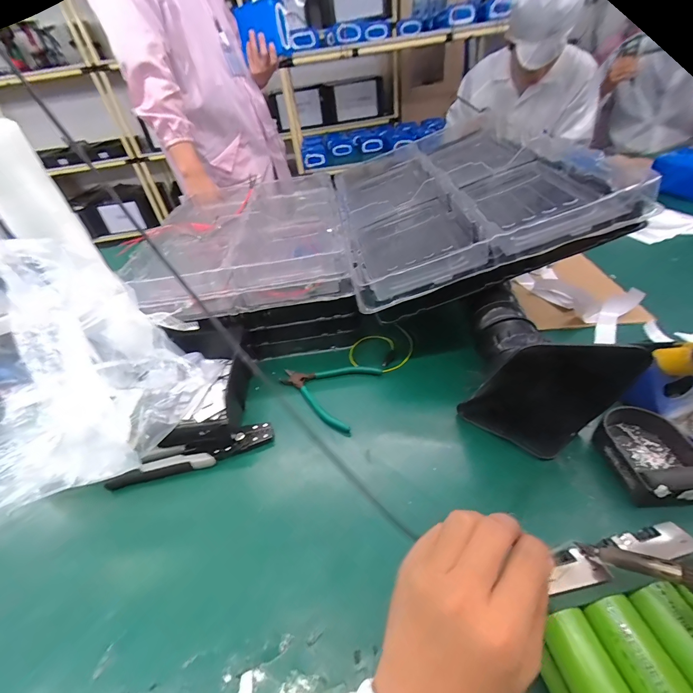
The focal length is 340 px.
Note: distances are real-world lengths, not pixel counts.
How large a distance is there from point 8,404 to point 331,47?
64.65 inches

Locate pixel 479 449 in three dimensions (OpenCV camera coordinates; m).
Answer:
(0.161, 0.124, 0.414)

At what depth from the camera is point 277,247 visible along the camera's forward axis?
0.621 m

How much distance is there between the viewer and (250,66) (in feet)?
3.443

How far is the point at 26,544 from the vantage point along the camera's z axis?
1.215 ft

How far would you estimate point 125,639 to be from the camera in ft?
0.991

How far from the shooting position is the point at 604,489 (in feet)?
1.151

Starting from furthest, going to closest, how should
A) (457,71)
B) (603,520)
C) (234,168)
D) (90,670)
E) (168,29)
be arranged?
(457,71) > (234,168) > (168,29) > (603,520) > (90,670)

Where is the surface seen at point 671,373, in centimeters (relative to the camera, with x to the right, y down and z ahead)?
(37.0, 3.0, 39.1)

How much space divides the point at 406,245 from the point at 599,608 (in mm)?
475

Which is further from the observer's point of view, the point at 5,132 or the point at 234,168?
the point at 234,168

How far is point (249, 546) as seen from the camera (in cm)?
35.0

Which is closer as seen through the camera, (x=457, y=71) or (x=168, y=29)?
(x=168, y=29)

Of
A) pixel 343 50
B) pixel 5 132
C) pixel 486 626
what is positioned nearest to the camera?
pixel 486 626

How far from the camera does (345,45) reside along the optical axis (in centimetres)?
137.6

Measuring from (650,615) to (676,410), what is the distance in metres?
0.260

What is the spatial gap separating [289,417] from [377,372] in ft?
0.472

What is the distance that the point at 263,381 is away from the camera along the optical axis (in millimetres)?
533

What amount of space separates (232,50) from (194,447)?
1156 mm

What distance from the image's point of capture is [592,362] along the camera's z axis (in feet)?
1.113

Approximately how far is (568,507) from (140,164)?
9.034ft

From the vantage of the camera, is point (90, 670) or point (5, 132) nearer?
point (90, 670)

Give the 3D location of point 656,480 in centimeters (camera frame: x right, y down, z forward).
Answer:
(29.6, 12.8, 32.8)
